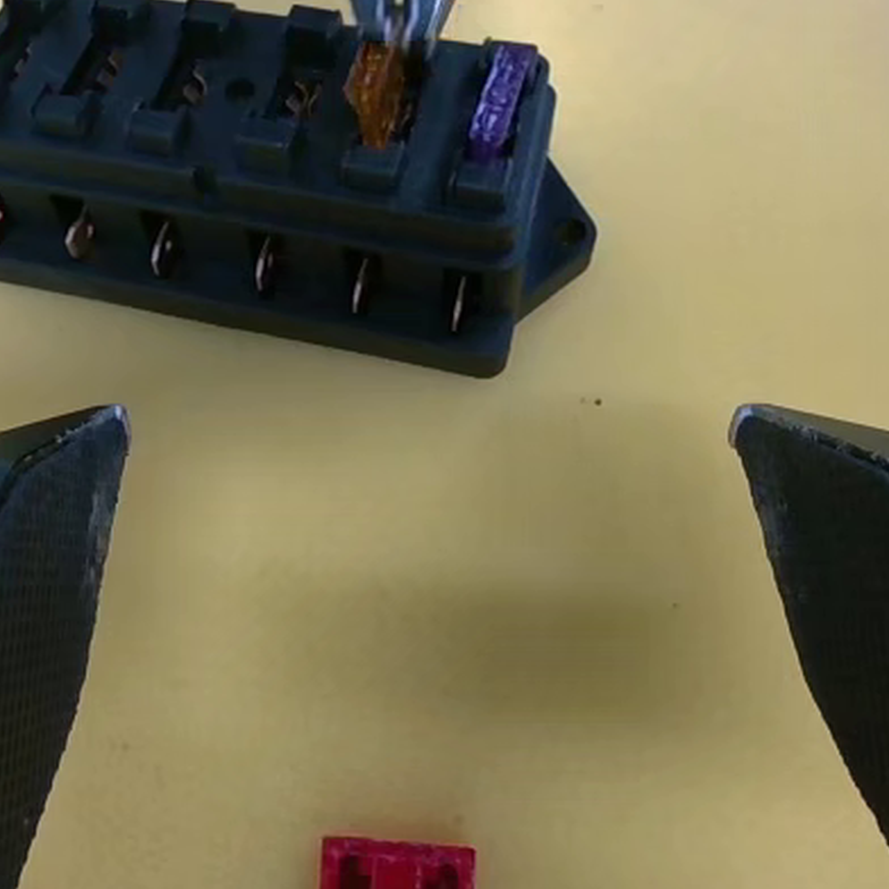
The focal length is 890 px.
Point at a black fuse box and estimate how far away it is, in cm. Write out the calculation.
Location: (150, 153)
Edge pixels: (235, 325), (299, 7)
Span in the image = √((299 - 235)² + (325 - 7)²) = 324 px
Actual span ≈ 4.8 cm
Distance = focal length · actual span / span in the image = 890 · 4.8 / 324 = 13.2 cm
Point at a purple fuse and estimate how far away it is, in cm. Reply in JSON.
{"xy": [493, 123], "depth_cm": 11.8}
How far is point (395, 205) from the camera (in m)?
0.119
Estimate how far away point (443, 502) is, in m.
0.129
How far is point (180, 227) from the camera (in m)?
0.134
